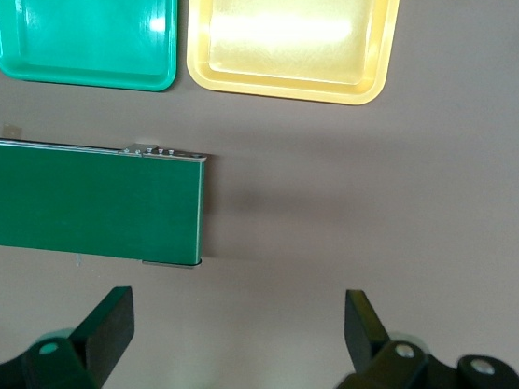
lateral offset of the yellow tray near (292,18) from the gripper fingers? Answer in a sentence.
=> The left-right offset of the yellow tray near (292,18) with respect to the end effector is 4.9 cm to the right.
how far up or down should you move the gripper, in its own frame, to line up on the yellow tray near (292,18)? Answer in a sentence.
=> The TCP, moving up or down in the gripper frame to center on the yellow tray near (292,18), needs to go 22.2 cm up.
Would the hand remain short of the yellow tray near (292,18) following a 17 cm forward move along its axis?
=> Yes.
